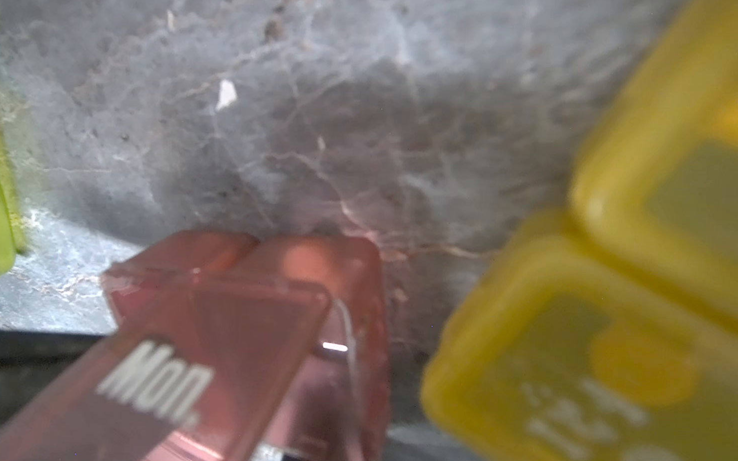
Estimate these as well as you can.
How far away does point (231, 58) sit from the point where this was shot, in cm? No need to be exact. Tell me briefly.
Roughly 6 cm from the viewpoint.
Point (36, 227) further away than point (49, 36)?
yes
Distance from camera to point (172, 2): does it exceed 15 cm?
no
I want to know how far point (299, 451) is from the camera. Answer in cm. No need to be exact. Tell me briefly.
Looks like 7 cm.
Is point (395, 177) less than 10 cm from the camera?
yes
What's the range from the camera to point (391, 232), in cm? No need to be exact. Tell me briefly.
Close to 7 cm.
